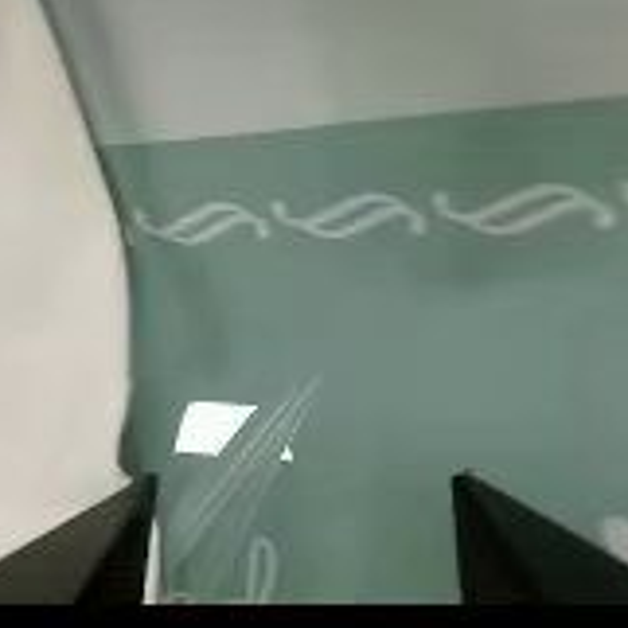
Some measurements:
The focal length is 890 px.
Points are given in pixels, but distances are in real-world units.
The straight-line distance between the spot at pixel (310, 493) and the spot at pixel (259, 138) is 10 centimetres.
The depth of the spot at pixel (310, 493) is 24 centimetres.
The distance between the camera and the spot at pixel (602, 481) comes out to 20 centimetres.
